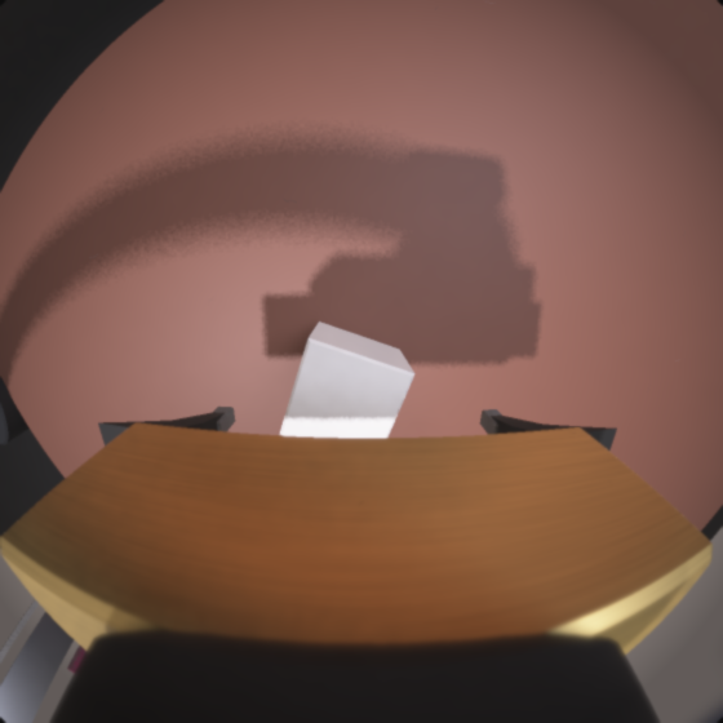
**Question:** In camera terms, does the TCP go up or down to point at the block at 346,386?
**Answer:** up

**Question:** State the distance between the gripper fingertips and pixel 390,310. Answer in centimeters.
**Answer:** 7.6cm

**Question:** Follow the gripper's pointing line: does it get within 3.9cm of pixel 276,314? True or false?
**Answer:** false

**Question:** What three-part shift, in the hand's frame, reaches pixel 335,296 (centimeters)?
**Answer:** left 1.3cm, up 4.7cm, forward 6.2cm

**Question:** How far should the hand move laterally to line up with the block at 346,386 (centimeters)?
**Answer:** left 0.5cm

